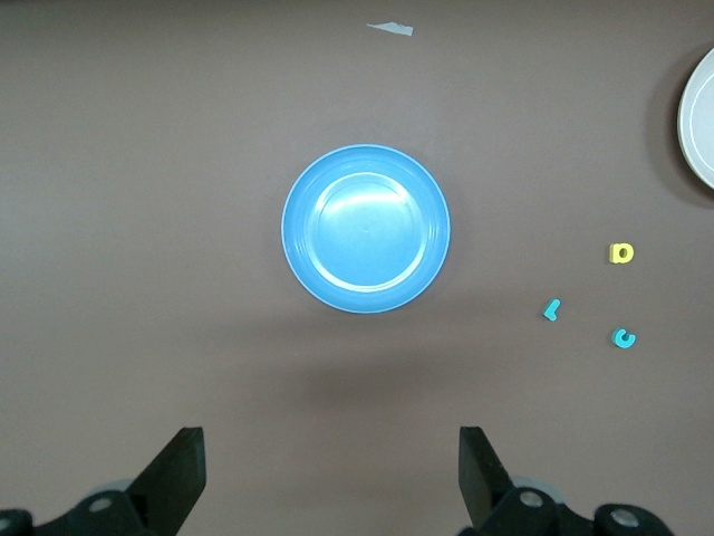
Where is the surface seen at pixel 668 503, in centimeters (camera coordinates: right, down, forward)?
(40.1, 29.9, 55.9)

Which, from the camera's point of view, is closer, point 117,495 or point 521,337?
point 117,495

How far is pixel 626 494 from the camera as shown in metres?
0.559

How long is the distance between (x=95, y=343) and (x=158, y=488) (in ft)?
1.707

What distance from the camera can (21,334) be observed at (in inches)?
21.66

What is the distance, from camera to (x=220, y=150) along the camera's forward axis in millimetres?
523

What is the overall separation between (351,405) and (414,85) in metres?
0.402

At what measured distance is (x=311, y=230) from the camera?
1.717 ft

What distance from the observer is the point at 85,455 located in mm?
565

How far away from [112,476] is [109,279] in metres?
0.263

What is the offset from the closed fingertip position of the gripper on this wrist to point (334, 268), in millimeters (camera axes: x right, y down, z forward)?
(-22, -67, 363)

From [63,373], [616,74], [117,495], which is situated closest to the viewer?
[117,495]

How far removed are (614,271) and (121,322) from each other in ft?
2.042

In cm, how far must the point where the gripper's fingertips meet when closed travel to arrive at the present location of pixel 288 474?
45.6

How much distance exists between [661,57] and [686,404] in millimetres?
428

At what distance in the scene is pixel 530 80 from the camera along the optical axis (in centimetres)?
51.0

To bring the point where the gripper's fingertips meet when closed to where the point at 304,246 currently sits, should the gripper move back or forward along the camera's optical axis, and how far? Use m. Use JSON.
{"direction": "forward", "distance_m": 0.358}

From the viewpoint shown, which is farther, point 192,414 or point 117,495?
point 192,414

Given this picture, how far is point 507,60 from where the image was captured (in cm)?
50.8

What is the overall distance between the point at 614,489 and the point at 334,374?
395 mm

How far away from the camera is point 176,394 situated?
55.5cm

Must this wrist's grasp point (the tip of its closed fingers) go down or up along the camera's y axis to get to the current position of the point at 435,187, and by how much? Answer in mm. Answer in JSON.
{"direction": "up", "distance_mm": 162}

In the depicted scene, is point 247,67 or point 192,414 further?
point 192,414

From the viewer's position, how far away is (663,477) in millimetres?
556

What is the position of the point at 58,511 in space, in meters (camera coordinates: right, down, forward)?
(-0.403, 0.319, 0.573)

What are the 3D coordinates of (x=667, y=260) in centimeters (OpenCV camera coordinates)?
(37.9, -1.5, 52.9)

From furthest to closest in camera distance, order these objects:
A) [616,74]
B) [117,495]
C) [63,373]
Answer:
[63,373]
[616,74]
[117,495]
